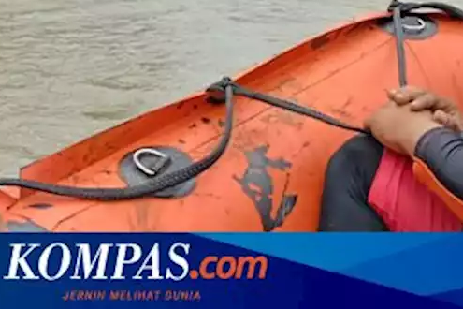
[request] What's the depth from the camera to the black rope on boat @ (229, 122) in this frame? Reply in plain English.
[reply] The black rope on boat @ (229, 122) sits about 2.33 m away.
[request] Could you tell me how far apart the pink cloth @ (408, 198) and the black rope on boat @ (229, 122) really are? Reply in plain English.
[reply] It's about 0.32 m.
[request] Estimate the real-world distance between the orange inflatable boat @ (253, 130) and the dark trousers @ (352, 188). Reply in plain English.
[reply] Looks like 0.20 m.
